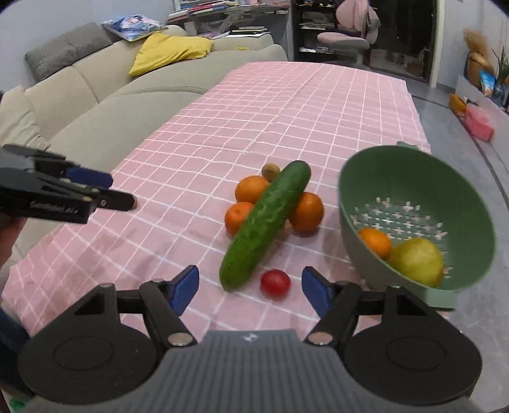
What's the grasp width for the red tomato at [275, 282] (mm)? 33 mm.
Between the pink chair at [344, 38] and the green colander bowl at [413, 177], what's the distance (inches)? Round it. 83 in.
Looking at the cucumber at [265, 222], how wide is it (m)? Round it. 0.04 m.
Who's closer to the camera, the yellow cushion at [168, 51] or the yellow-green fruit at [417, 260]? The yellow-green fruit.
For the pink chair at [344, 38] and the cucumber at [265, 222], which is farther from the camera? The pink chair.
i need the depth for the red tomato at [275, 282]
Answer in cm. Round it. 24 cm.
